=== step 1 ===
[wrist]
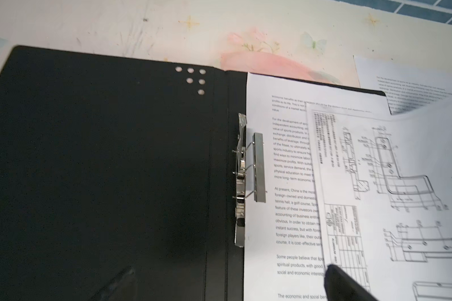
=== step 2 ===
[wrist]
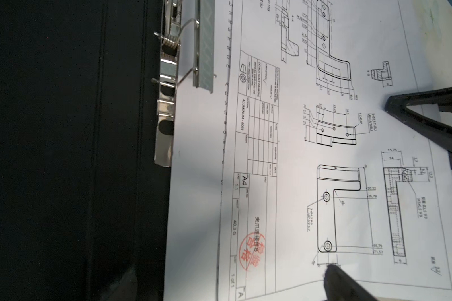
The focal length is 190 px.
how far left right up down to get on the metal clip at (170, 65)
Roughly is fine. Left by 3 cm / up by 8 cm.
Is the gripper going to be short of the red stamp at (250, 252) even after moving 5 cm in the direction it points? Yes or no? No.
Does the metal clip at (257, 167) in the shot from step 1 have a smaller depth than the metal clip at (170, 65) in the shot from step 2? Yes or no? No.
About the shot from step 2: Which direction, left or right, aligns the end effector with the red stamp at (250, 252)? Right.
